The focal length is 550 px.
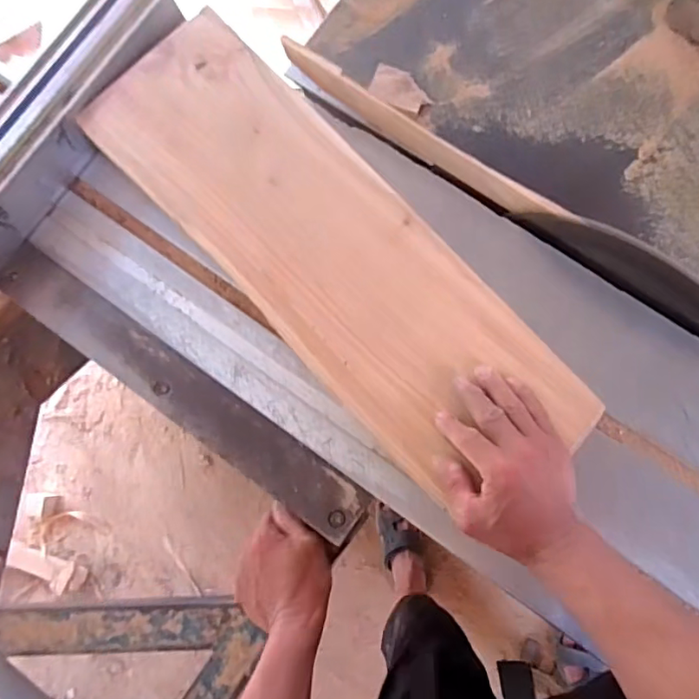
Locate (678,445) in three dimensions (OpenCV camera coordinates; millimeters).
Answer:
(313, 91, 475)

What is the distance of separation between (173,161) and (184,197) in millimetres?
42

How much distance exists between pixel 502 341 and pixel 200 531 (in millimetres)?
1216

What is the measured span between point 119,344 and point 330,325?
0.241 meters

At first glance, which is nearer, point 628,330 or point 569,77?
point 628,330

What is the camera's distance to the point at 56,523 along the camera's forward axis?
1603 millimetres

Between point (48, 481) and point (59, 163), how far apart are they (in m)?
1.219

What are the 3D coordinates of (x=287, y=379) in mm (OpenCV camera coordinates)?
(-58, 33, 573)

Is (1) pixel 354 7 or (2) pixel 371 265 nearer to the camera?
(2) pixel 371 265

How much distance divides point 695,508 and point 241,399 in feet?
1.482

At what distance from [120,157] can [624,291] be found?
520mm

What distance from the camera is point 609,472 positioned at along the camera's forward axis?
19.22 inches

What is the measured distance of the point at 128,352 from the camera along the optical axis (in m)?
0.617

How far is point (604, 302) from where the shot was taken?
0.517 metres

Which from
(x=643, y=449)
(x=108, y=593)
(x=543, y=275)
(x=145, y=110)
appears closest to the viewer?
(x=643, y=449)

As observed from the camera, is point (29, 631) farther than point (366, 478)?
Yes

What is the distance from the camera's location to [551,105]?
22.84 inches

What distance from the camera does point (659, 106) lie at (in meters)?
0.552

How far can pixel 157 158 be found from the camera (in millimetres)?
605

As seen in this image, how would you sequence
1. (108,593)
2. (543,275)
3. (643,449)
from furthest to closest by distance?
(108,593), (543,275), (643,449)

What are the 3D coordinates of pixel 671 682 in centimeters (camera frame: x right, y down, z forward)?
(20.6, 21.4, 31.0)

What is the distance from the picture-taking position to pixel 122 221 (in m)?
0.659

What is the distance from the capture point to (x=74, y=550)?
1.536 meters
